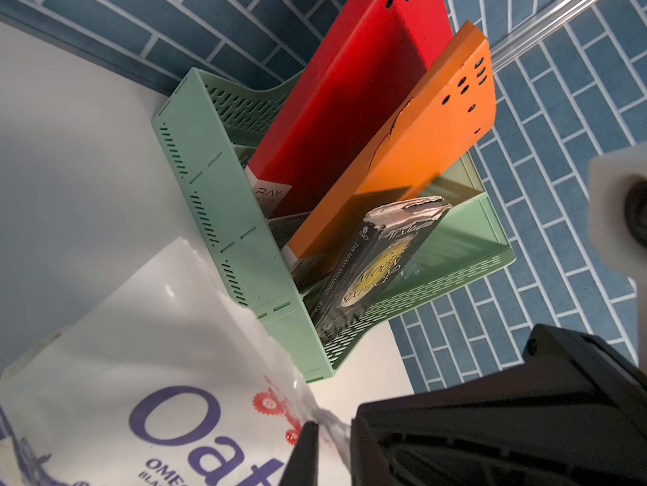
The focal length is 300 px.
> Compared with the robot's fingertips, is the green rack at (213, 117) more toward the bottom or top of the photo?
Top
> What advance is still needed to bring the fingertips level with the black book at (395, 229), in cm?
About 17.4 cm
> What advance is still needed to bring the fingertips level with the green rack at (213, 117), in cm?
About 25.6 cm
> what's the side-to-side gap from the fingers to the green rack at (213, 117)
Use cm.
Left: 11.9 cm
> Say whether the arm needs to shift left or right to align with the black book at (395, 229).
Right
